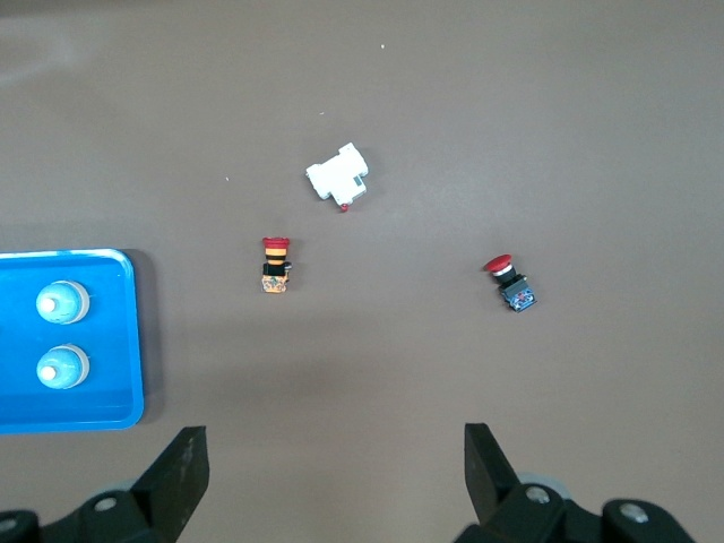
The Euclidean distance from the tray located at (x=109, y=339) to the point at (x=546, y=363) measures 65.2 centimeters.
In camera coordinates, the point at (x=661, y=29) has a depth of 61.0 centimeters.
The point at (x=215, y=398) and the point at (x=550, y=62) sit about 69.1 centimeters from each other.
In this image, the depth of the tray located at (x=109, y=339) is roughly 65.1 centimeters.
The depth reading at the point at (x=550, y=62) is 61.7 centimeters.
